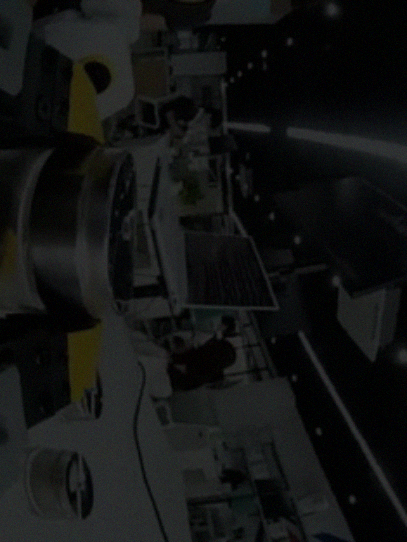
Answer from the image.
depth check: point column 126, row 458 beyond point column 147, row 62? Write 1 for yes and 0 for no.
0
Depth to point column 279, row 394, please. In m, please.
5.59 m.
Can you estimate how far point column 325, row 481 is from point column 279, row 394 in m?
1.79 m.
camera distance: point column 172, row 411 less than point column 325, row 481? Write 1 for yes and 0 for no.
1
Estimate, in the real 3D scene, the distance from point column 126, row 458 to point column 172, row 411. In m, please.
2.00 m.
